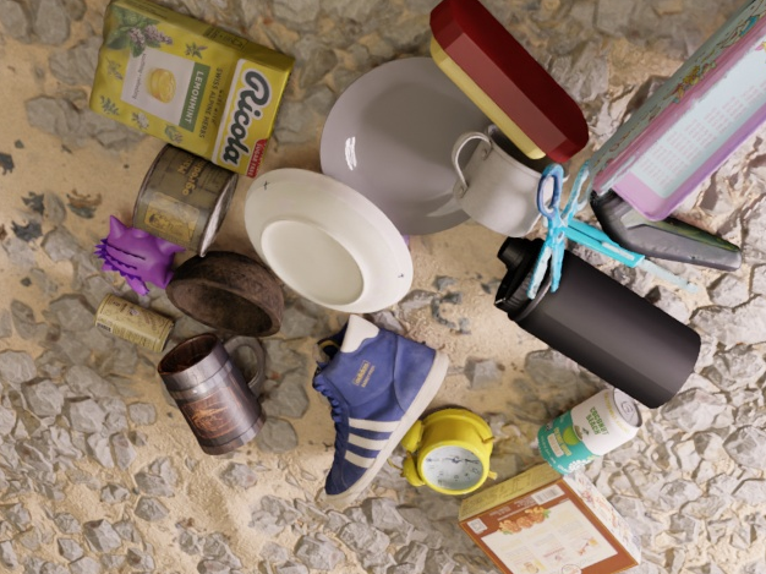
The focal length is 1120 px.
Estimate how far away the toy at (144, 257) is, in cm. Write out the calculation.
Edges: (97, 245), (170, 279)
Real size parallel to the image plane ≈ 8.3 cm
Size in pixels = √((170 - 97)² + (279 - 245)²) = 81 px
Distance from the camera = focal length · real size / size in pixels = 1120 · 8.3 / 81 = 114.8 cm
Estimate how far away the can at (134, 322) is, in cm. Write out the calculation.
Edges: (98, 307), (169, 338)
Real size parallel to the image plane ≈ 8.4 cm
Size in pixels = √((169 - 98)² + (338 - 307)²) = 77 px
Distance from the camera = focal length · real size / size in pixels = 1120 · 8.4 / 77 = 122.2 cm
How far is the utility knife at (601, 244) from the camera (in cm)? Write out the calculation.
Edges: (527, 292), (696, 286)
Real size parallel to the image plane ≈ 15.8 cm
Size in pixels = √((696 - 527)² + (292 - 286)²) = 169 px
Distance from the camera = focal length · real size / size in pixels = 1120 · 15.8 / 169 = 104.7 cm
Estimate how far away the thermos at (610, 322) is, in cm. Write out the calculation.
Edges: (498, 255), (690, 376)
Real size parallel to the image plane ≈ 21.3 cm
Size in pixels = √((690 - 498)² + (376 - 255)²) = 227 px
Distance from the camera = focal length · real size / size in pixels = 1120 · 21.3 / 227 = 105.1 cm
